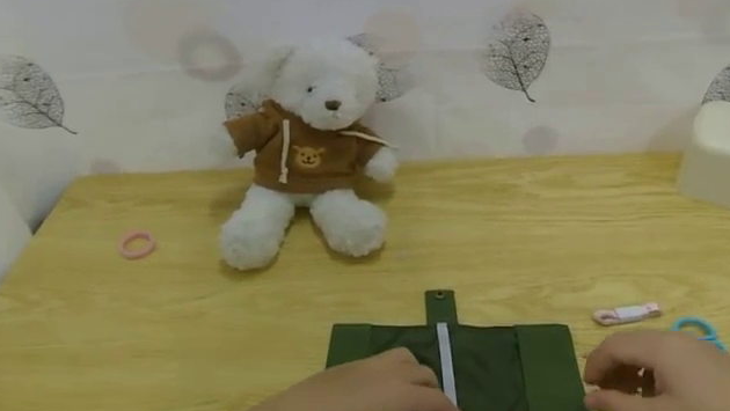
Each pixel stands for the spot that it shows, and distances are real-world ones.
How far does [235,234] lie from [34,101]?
0.328 meters

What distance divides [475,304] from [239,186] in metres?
0.351

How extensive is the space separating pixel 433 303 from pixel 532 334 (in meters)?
0.097

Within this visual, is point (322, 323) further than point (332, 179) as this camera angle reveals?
No

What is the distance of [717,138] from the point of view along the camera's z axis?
23.20 inches

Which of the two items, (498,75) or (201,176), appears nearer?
(498,75)

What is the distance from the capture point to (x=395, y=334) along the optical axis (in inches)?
21.15

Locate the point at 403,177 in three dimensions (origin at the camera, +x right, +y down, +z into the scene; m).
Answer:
(0.049, -0.041, 0.708)

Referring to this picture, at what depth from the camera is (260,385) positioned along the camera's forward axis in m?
0.514

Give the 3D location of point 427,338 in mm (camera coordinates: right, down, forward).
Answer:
(58, 137, 531)

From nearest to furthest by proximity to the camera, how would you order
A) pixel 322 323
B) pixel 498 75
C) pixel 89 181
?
pixel 322 323 → pixel 498 75 → pixel 89 181

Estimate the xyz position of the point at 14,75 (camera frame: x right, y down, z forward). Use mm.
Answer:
(-409, -169, 625)

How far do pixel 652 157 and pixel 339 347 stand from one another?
1.562ft

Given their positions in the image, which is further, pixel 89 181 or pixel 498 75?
pixel 89 181

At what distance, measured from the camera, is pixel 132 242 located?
0.649m

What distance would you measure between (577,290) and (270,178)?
0.347 metres

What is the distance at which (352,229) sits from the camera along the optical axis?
1.899ft

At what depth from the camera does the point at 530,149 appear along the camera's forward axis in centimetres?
71.1

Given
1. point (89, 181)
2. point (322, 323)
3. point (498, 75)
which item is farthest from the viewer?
point (89, 181)

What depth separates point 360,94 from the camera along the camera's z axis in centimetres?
58.9

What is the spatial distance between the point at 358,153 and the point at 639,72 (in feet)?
1.120

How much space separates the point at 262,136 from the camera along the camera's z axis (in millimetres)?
603

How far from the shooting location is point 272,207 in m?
0.596
